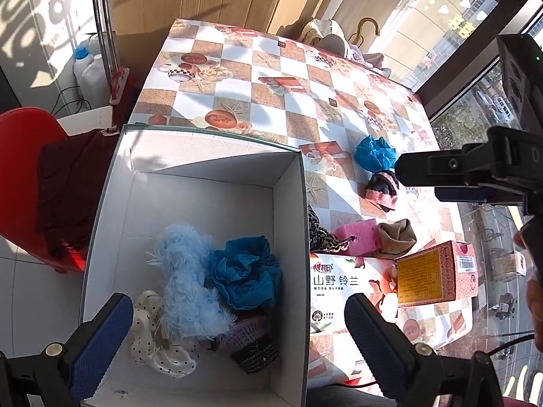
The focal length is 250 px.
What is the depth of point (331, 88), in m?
0.495
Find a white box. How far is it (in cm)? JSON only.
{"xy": [287, 231], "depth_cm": 29.3}
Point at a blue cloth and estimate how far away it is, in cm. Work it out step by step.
Position in the image: (246, 274)
Opposite edges: (210, 277), (281, 271)
Size in the image = √((281 − 210)² + (277 − 271)²) = 71 px
Physical size ≈ 8.1 cm
Distance from the camera = focal length × physical size / size in the image = 250 × 8.1 / 71 = 28.5 cm
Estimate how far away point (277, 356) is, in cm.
24.1
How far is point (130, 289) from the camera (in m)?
0.278
